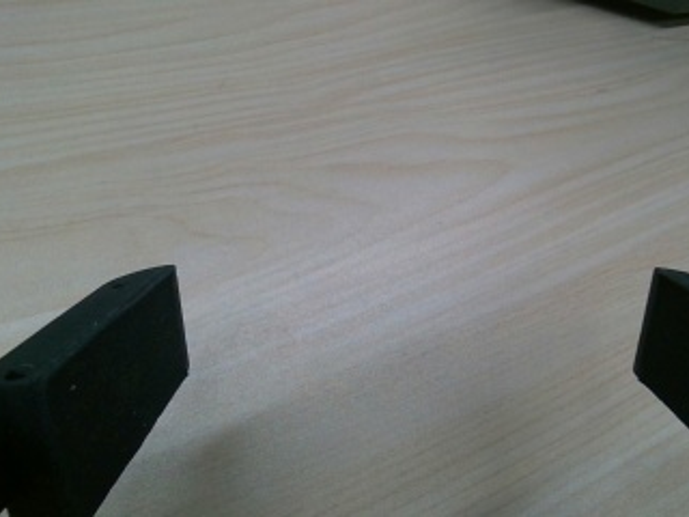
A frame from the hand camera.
1. i need the depth for the spot at pixel x=190, y=350
approx. 6.2 inches
2. Which is nearer to the camera, would you say: the spot at pixel x=270, y=302 or the spot at pixel x=257, y=106?
the spot at pixel x=270, y=302
3. Kindly provide the distance between the spot at pixel x=270, y=302 and the spot at pixel x=190, y=350.
approx. 1.2 inches
4. What's the z-distance of the spot at pixel x=444, y=93 from the camera?
approx. 10.6 inches
5. What's the depth of the spot at pixel x=401, y=188 in this frame?
approx. 8.4 inches
